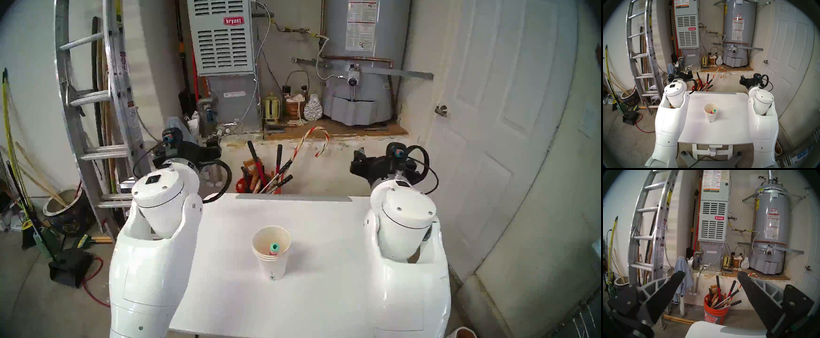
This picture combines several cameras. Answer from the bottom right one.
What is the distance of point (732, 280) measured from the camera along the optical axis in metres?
1.111

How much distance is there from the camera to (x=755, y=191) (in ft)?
4.148

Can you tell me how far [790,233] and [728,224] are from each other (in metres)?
1.128

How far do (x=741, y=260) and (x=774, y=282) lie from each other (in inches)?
23.53

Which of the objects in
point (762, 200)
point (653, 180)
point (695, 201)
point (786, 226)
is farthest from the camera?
point (695, 201)

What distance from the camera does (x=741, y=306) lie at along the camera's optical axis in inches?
47.95

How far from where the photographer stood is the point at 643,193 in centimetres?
74.9

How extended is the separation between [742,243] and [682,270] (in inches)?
50.42

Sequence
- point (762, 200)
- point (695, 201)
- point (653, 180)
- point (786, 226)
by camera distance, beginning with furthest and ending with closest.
point (695, 201)
point (762, 200)
point (786, 226)
point (653, 180)

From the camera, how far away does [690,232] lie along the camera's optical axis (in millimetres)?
1525

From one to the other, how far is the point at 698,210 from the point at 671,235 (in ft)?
2.712

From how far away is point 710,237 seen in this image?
3.453 ft

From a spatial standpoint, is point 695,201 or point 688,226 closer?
point 688,226

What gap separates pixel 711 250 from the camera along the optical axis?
4.124 feet

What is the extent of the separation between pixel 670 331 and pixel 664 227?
122.0 centimetres

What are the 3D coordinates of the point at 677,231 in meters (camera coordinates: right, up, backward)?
(-0.440, 0.292, -1.051)

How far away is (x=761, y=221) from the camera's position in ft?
3.970

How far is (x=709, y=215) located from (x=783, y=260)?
1.374 m

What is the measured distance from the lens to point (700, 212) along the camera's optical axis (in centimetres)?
100.8

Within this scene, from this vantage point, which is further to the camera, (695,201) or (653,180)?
(695,201)

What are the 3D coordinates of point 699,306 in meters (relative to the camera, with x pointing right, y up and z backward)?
(-0.183, -0.843, -1.254)

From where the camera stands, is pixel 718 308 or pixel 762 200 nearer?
pixel 718 308

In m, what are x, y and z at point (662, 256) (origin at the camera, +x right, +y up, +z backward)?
(-0.492, -0.024, -0.809)
